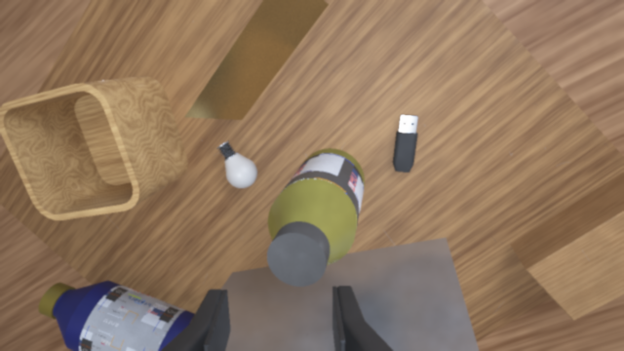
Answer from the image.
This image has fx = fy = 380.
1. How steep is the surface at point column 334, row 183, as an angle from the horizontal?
around 90°
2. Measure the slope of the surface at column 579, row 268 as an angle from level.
around 0°
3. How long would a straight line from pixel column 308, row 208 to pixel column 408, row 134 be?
around 11 cm
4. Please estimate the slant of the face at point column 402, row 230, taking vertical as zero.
around 90°
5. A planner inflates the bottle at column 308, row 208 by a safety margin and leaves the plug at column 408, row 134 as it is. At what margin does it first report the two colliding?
around 2 cm
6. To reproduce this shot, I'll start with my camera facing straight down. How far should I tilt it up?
around 22°
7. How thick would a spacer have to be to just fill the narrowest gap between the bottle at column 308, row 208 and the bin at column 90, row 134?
around 10 cm
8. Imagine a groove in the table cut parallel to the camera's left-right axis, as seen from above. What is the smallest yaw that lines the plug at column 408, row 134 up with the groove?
around 87°
